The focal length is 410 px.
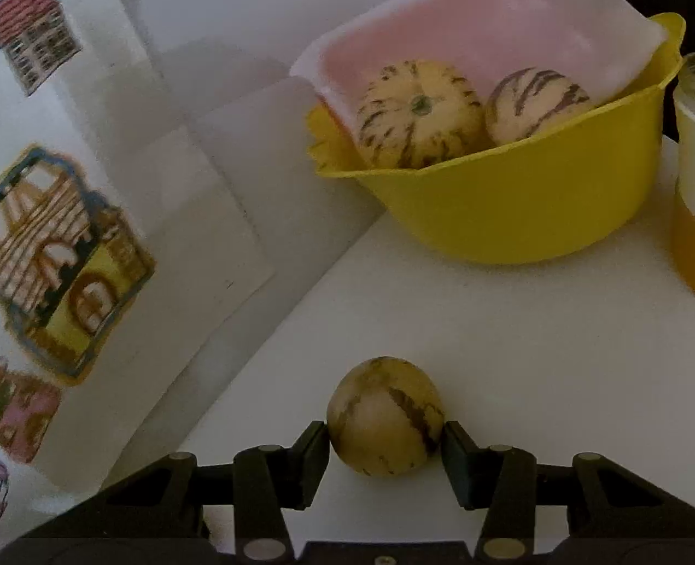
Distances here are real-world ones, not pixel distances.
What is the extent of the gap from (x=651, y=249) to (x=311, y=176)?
0.209 m

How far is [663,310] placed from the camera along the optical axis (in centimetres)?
15.0

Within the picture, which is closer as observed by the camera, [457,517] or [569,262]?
[457,517]

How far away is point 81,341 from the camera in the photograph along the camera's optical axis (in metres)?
0.172

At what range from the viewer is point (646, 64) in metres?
0.130

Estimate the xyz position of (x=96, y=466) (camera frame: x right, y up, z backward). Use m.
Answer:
(-0.143, -0.095, -0.180)

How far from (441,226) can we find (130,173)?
0.156 metres

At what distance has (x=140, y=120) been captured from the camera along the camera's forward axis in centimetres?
18.0

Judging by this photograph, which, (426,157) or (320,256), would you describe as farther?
(320,256)

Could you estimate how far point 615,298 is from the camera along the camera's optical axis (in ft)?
0.550

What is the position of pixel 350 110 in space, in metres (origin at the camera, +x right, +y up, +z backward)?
(0.000, 0.079, -0.177)

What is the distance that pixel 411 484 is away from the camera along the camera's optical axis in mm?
153

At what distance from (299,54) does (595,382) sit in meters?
0.248

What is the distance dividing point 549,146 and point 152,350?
0.209 m

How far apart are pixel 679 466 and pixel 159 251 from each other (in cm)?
25.6

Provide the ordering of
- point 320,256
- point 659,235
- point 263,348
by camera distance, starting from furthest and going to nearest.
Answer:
point 320,256 > point 263,348 > point 659,235

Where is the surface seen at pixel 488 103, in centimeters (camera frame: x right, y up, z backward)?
(5.4, 7.3, -14.6)

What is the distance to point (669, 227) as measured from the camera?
17.9 cm

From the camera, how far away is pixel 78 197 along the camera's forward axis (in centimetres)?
16.4

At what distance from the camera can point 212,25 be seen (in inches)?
7.55

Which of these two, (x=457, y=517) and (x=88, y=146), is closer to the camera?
(x=457, y=517)

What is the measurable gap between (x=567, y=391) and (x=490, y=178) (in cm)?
9.3

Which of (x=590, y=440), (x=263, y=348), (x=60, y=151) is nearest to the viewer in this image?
(x=590, y=440)
